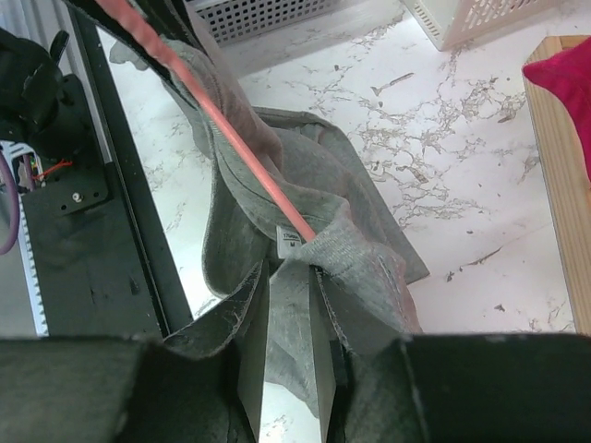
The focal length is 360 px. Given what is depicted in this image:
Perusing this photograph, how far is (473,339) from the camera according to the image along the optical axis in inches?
1.35

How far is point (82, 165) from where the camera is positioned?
1.428 ft

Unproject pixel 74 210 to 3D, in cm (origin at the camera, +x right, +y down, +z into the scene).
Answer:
(-25.7, -1.3, 41.9)

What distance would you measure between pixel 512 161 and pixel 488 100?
0.087m

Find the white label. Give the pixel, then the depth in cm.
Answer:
[288,242], 18.6 cm

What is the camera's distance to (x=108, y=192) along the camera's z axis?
1.390 ft

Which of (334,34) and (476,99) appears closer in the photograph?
(476,99)

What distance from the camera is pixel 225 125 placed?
0.137m

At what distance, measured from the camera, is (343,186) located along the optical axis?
15.51 inches

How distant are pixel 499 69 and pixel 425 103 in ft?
0.369

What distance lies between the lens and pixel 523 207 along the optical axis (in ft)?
1.331

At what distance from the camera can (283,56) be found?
0.485 metres

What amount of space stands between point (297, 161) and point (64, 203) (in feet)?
0.919

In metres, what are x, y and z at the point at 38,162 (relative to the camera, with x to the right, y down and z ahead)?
(-0.323, -0.075, 0.452)

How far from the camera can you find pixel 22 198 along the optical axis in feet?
1.418

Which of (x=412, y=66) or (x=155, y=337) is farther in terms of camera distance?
(x=412, y=66)

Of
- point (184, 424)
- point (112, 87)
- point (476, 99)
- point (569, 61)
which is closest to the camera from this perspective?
point (184, 424)

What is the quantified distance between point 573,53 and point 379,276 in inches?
6.78
